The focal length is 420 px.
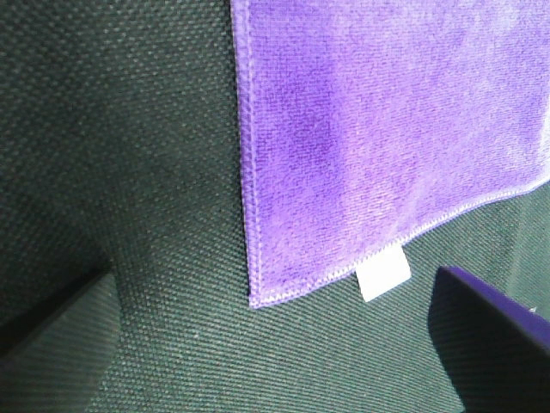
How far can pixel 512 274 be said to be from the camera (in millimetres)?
281

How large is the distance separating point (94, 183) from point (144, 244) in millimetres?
24

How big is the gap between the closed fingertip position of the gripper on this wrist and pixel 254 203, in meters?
0.034

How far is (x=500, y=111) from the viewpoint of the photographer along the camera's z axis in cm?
20.9

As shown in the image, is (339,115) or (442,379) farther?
(442,379)

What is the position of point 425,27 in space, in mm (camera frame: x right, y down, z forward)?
(58, -61, 163)

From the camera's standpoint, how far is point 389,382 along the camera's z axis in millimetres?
234

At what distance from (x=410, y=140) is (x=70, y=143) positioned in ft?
0.426

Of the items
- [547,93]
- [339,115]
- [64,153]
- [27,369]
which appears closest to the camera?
[27,369]

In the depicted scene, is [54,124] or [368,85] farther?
[368,85]

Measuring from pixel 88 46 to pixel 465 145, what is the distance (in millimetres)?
168

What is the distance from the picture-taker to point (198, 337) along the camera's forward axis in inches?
5.81

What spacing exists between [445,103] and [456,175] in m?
0.039

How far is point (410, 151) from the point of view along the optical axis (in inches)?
7.07

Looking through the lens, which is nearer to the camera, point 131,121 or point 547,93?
point 131,121

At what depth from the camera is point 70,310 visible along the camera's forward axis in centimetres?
9.4

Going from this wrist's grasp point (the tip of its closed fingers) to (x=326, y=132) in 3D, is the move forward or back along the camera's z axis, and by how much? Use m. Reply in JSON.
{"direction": "forward", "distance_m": 0.029}

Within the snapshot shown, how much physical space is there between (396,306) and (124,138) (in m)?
0.162

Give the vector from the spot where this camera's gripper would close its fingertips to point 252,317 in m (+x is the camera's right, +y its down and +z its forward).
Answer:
(-0.008, 0.017, 0.039)

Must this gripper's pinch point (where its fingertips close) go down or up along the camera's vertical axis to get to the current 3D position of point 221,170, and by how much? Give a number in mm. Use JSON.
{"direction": "up", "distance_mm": 37}

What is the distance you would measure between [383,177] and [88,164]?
114 mm

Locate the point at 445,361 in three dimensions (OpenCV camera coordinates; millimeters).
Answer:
(45, 46, 113)

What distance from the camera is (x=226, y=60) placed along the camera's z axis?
4.75 inches

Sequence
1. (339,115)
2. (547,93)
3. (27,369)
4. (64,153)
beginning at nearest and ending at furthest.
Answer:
(27,369)
(64,153)
(339,115)
(547,93)

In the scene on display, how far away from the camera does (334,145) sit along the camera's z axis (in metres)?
0.154

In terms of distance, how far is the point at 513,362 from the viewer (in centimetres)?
8.5

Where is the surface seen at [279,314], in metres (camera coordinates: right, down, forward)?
(0.002, 0.050, 0.168)
